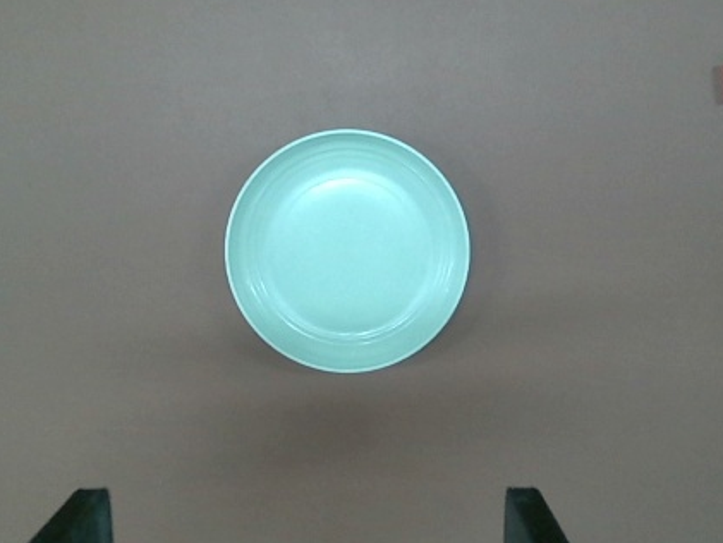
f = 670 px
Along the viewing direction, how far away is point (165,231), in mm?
That's 557 mm.
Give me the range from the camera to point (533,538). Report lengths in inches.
5.0 in, roughly.
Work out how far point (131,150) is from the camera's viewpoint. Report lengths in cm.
Roughly 54.7 cm from the viewpoint.
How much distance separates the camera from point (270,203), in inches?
Roughly 21.4 in from the viewpoint.
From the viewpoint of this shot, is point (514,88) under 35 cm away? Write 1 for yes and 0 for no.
0
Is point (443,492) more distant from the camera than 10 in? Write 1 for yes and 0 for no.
1
